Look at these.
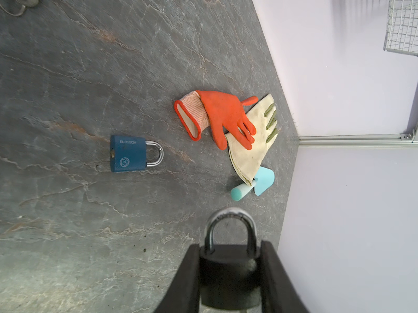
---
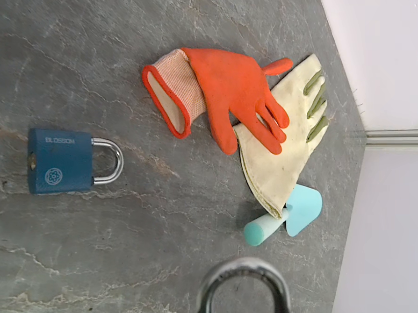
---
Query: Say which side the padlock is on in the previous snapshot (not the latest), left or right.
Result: left
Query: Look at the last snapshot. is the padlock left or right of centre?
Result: left
